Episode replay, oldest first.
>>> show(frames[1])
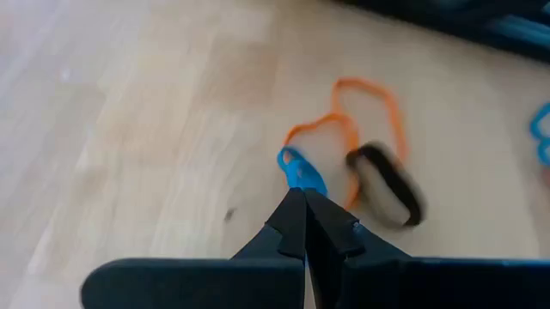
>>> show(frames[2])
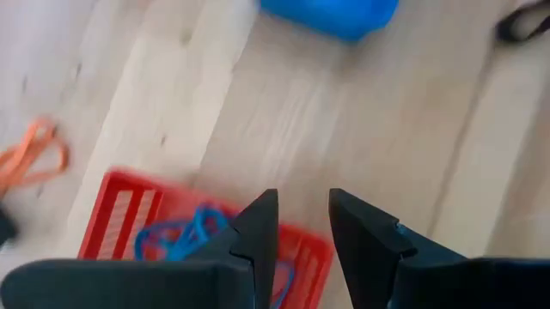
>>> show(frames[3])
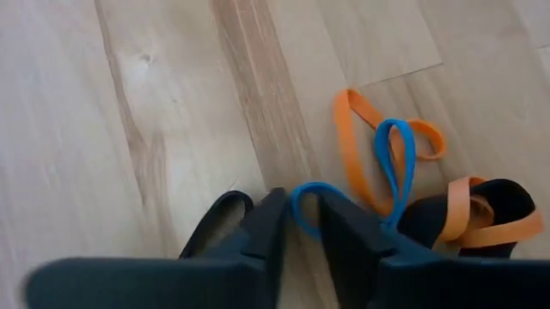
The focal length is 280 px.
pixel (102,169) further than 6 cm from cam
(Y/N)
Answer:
Y.
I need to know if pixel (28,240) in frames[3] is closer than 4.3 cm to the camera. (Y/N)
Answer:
N.
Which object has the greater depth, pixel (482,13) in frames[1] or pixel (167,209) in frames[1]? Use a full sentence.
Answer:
Given pixel (482,13) in frames[1] and pixel (167,209) in frames[1], the farther one from the lens is pixel (482,13) in frames[1].
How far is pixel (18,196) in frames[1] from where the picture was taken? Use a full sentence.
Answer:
Looking through the camera, pixel (18,196) in frames[1] is about 13.1 cm away.
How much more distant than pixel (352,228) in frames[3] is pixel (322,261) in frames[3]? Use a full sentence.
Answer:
The extra depth of pixel (322,261) in frames[3] over pixel (352,228) in frames[3] is 3.4 cm.
